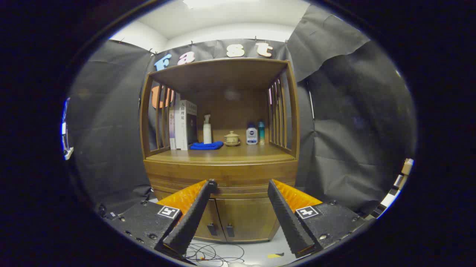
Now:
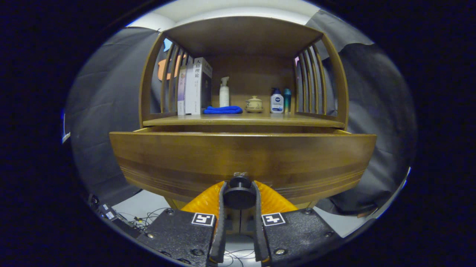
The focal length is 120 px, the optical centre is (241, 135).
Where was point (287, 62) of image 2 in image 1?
[262, 94]
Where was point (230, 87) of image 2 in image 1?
[212, 124]
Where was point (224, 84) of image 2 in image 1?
[206, 121]
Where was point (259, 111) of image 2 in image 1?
[236, 144]
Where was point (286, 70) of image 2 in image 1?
[261, 101]
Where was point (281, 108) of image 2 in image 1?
[255, 140]
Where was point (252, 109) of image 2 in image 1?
[229, 143]
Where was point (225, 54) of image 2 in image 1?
[206, 91]
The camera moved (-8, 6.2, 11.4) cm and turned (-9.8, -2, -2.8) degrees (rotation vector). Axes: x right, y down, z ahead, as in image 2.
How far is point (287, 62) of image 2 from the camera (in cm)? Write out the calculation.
In image 1: (262, 94)
Lens distortion: too large to triangulate
Depth ≈ 46.7 cm
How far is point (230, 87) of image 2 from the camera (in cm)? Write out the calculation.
In image 1: (212, 124)
Lens distortion: too large to triangulate
Depth ≈ 52.1 cm
